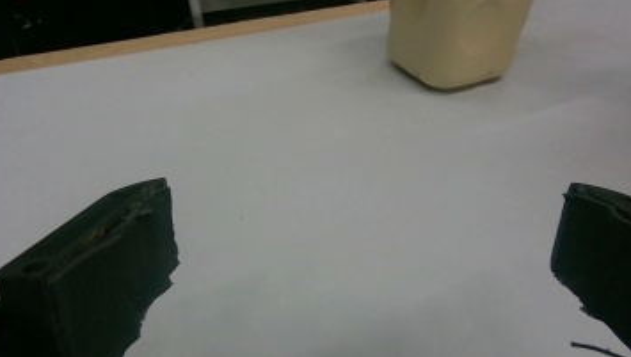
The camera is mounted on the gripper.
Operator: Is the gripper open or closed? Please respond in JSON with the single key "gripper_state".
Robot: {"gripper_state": "open"}
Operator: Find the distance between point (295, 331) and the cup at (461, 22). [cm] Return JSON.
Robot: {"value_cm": 22.1}
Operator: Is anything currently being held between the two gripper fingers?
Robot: No, nothing is held.
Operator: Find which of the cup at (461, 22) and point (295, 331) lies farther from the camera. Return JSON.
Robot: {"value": "cup at (461, 22)"}
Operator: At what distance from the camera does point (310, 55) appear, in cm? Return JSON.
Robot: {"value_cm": 35.4}
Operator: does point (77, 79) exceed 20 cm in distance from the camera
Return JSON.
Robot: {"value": true}
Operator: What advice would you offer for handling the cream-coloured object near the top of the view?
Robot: Align the fingers on opposite sides of it and close them gently, so that it is neither tipped nor crushed.
